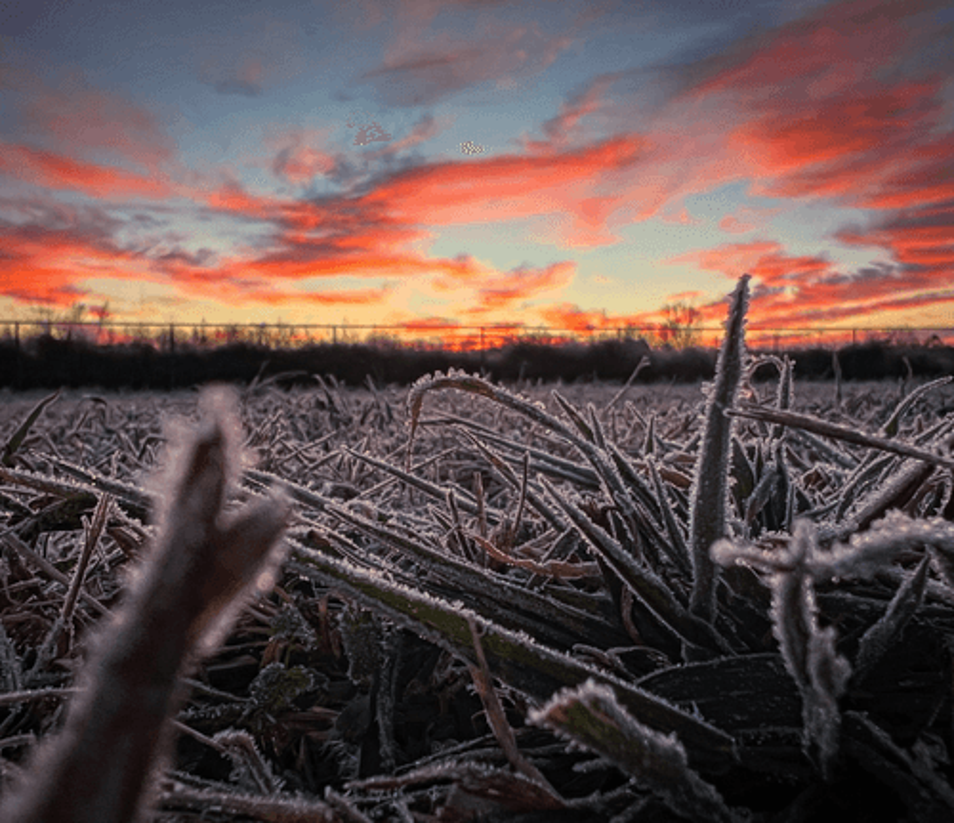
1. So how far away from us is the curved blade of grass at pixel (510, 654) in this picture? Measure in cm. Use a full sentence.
The range from the camera to the curved blade of grass at pixel (510, 654) is 12.5 centimetres.
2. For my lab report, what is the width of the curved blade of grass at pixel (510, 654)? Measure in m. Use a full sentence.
The physical width of the curved blade of grass at pixel (510, 654) comes out to 0.006 metres.
